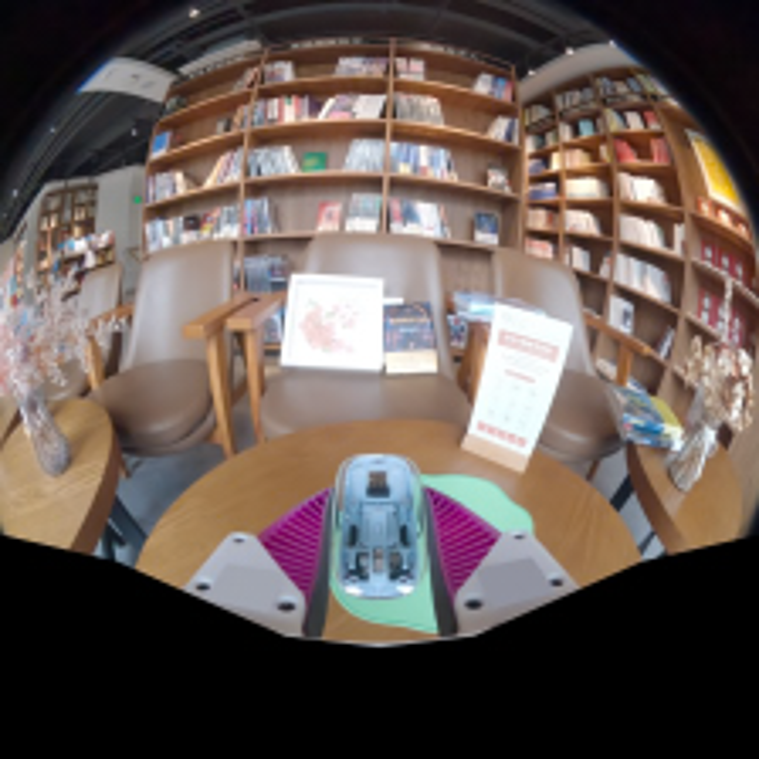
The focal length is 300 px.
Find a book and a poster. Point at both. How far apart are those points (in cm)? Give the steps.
Book: pixel (411, 333), depth: about 88.1 cm
Poster: pixel (333, 323), depth: about 86.9 cm
Gap in the image plane: about 23.5 cm
Depth gap = 88.1 - 86.9 = 1.2 cm
Total distance = sqrt(gap in the image plane^2 + depth gap^2) = sqrt(23.5^2 + 1.2^2) = 23.5 cm
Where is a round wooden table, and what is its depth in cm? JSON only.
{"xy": [238, 493], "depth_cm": 31.8}
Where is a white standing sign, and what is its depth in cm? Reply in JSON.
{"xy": [516, 384], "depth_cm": 36.0}
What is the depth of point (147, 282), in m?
0.82
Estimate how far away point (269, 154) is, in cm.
131.9
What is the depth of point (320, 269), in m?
0.92
